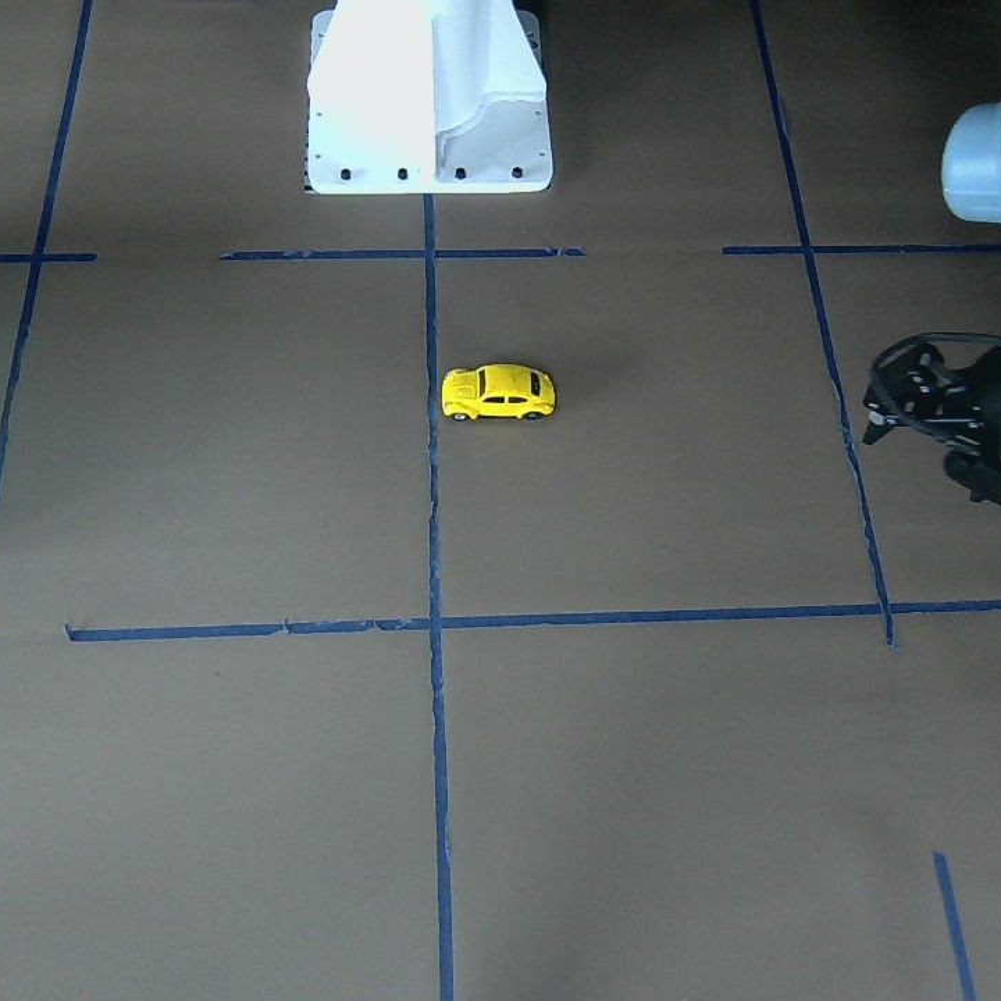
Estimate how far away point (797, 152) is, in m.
1.07
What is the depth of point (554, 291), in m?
0.98
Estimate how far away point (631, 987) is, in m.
0.72
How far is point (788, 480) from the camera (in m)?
0.91
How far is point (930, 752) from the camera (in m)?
0.81
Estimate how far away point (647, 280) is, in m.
1.00
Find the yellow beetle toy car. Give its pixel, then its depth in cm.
(483, 391), 89.6 cm
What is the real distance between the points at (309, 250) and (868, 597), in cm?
64.4
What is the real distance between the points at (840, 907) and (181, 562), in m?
0.61
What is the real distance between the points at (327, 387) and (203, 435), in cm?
12.4
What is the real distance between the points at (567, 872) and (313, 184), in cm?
72.8
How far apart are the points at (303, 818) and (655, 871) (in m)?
0.28
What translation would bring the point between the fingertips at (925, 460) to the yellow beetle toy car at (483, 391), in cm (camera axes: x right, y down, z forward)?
-33.9, -7.3, 16.8
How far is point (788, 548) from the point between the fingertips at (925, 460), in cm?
17.7
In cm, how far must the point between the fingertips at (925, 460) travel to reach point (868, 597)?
17.7
